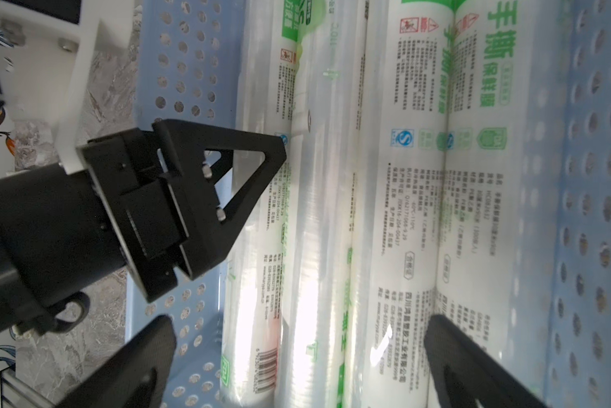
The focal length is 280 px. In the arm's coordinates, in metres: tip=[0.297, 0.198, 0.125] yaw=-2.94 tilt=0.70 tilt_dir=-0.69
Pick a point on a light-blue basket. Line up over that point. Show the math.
Light-blue basket: pixel (597, 371)
Spot straight below the gripper: (362, 278)
Gap right in the image ≈ 0.087 m
Gap up in the image ≈ -0.011 m
Image right, in the arm's axes = (cos(yaw), sin(yaw)) = (cos(-2.94), sin(-2.94)) = (-0.980, -0.200)
Image up, in the arm's axes = (-sin(yaw), cos(yaw)) = (0.200, -0.980)
Move = gap right × image right + gap up × image up = 0.087 × (-0.980, -0.200) + (-0.011) × (0.200, -0.980) = (-0.087, -0.007) m
Goal = tip + move = (0.297, 0.198) + (-0.087, -0.007) = (0.210, 0.191) m
Distance to move = √((-0.087)² + (-0.007)²) = 0.087 m
Lined up before the move (within 0.02 m)? 0.087 ≥ 0.02, so no
